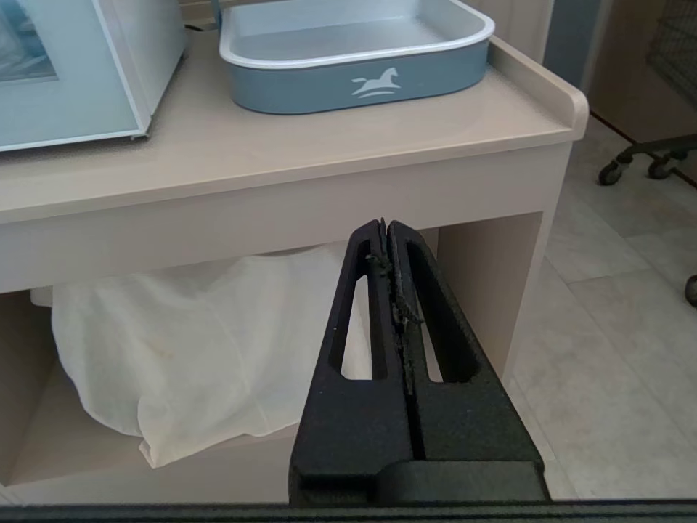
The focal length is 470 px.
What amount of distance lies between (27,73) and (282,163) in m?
0.26

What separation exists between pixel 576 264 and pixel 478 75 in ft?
3.85

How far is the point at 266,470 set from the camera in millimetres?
833

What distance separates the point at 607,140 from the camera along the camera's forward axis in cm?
210.8

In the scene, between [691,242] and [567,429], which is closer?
[567,429]

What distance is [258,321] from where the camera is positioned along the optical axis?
0.70 meters

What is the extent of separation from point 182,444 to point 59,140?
0.50 meters

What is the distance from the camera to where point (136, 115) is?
48.4cm

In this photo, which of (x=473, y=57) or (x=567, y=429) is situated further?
(x=567, y=429)

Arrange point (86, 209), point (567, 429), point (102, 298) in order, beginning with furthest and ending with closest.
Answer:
point (567, 429) > point (102, 298) > point (86, 209)

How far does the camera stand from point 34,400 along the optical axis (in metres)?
0.84

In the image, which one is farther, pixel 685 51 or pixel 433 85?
pixel 685 51

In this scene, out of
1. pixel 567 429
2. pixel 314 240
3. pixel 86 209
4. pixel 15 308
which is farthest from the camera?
pixel 567 429

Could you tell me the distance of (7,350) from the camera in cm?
79.7

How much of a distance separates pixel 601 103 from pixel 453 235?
184.4cm

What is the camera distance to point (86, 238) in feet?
1.56

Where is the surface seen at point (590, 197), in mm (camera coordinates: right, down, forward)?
(934, -245, 1815)

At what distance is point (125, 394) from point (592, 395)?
1108 mm

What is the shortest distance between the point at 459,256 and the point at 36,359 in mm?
810

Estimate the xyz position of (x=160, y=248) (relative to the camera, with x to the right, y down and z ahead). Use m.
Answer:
(-0.201, -0.014, 0.501)

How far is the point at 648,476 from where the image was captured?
107.9 cm

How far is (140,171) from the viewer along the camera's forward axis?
473 millimetres

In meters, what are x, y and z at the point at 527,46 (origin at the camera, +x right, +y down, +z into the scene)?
(0.426, -0.513, 1.119)
